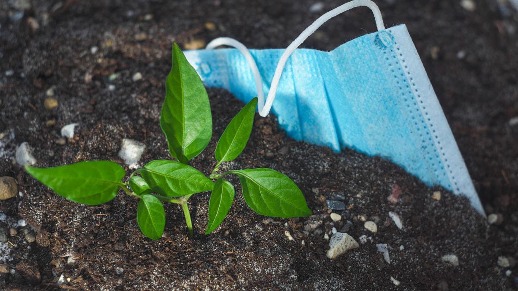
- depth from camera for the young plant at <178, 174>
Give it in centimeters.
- 26.7 cm
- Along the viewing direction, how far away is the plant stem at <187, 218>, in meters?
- 0.286 m
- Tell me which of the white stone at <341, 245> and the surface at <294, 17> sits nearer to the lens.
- The white stone at <341, 245>
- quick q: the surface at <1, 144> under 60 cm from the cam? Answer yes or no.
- Yes
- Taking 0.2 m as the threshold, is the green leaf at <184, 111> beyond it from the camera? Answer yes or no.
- Yes
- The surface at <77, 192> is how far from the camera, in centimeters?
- 25.0 cm
